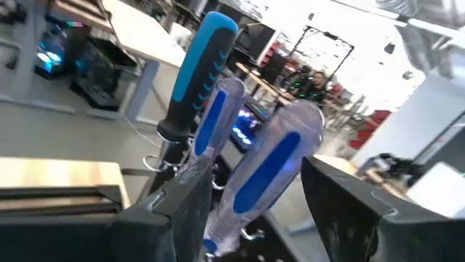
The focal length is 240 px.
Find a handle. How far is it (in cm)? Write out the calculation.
Pixel: (265, 171)
Endpoints: (240, 161), (280, 193)
Size in the image = sqrt((280 - 240)^2 + (193 - 161)^2) = 51 px
True size ≈ 2.5 cm
Distance = focal length * true size / size in the image = 240 * 2.5 / 51 = 11.8 cm
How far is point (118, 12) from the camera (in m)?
2.18
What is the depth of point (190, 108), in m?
0.21
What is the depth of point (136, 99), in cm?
212.3
